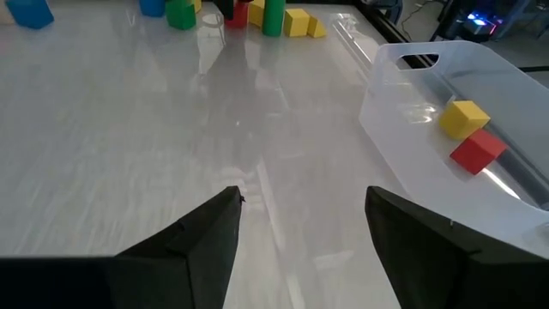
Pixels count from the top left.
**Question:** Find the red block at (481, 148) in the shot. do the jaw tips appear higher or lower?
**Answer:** In the shot, the jaw tips appear lower than the red block at (481, 148).

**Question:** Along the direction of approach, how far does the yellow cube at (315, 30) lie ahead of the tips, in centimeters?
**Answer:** 38.8 centimeters or so.

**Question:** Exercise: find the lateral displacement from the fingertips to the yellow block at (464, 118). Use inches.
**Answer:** Approximately 7.8 inches right.

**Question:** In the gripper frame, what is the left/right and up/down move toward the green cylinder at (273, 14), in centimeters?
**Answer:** It's 1.3 centimeters left and 10.6 centimeters up.

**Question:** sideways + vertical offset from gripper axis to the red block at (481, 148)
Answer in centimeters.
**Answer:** In the gripper's frame, pointing the fingers straight at the red block at (481, 148) calls for a shift of 19.2 centimeters right and 3.4 centimeters down.

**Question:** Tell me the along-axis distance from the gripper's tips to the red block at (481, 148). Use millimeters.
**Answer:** About 160 millimeters.

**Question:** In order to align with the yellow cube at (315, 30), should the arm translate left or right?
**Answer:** My answer: right.

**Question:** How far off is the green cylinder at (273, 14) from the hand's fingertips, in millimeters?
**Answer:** Close to 385 millimeters.

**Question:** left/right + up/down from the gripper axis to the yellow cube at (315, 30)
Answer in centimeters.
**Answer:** Move the gripper 5.4 centimeters right and 8.5 centimeters up.

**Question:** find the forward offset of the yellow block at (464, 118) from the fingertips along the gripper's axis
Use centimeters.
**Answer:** Around 20.3 centimeters to go.

